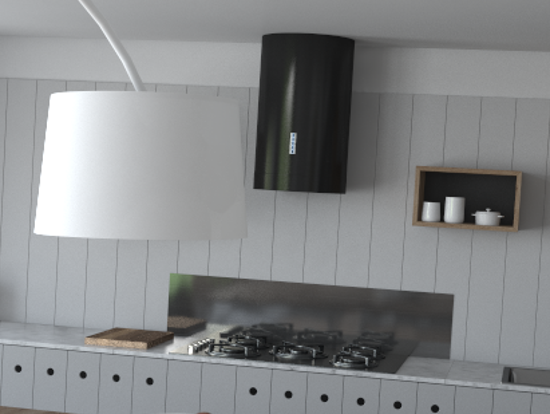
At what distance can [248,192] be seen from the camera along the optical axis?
5553 millimetres

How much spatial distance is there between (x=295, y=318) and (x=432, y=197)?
33.4 inches

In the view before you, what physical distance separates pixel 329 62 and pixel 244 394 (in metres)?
1.46

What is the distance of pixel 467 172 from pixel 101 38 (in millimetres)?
1888

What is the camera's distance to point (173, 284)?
18.5 feet

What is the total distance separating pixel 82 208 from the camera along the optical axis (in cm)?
232

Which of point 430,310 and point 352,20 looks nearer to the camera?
point 352,20

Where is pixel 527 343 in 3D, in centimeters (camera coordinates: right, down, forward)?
(113, 61, 529)

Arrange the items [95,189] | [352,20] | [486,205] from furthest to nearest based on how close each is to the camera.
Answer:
[486,205] > [352,20] > [95,189]

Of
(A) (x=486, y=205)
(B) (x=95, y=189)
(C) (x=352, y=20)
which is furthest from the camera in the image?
(A) (x=486, y=205)

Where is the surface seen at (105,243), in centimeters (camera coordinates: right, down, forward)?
(-82, 18, 571)

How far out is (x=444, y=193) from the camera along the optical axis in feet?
17.6

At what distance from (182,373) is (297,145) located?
3.58 ft

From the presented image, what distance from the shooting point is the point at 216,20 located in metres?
4.82

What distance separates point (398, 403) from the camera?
5.39m

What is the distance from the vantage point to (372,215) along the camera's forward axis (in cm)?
543

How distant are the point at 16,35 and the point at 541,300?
2.80m

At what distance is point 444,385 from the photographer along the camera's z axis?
480 cm

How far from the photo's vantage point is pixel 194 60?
5.61m

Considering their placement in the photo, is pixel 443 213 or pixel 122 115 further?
pixel 443 213

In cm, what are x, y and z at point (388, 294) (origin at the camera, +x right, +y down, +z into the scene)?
(52, 40, 541)

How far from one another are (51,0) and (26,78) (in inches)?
53.6

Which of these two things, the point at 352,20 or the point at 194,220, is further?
the point at 352,20
